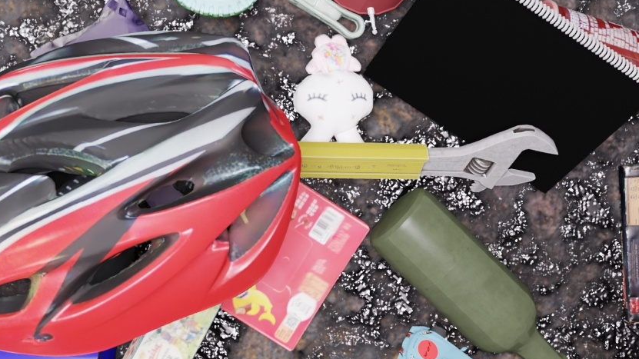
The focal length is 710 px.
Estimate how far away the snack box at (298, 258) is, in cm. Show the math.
Endpoints: (335, 203), (254, 330)
Physical size ≈ 13.6 cm
Size in pixels = √((335 − 254)² + (330 − 203)²) = 151 px
Depth = focal length × physical size / size in pixels = 710 × 13.6 / 151 = 63.9 cm
